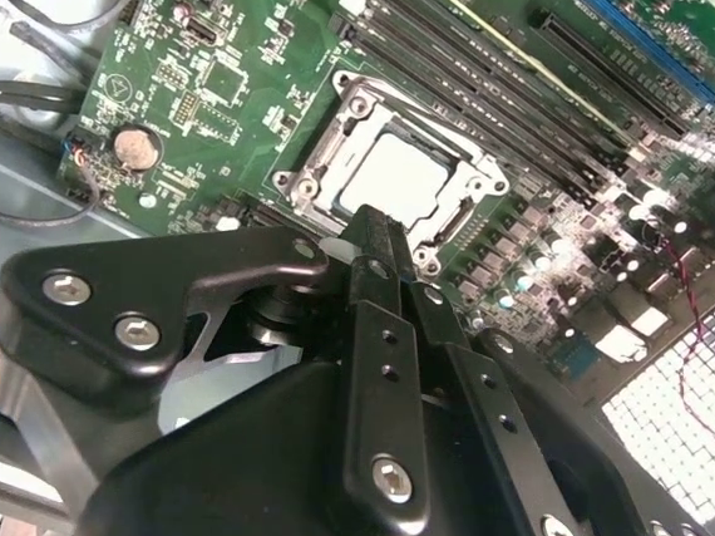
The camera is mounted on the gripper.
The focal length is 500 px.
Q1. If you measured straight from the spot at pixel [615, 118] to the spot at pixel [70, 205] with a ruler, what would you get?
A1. I get 27.2 cm.

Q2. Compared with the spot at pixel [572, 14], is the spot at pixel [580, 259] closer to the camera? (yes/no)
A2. no

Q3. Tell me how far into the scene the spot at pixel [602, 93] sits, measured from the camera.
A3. Estimated at 23.5 cm.

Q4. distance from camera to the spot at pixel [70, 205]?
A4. Approximately 24.3 cm.

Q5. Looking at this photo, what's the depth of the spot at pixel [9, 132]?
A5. I'd say 24.6 cm.

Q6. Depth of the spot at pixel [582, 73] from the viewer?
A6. Its depth is about 23.0 cm.

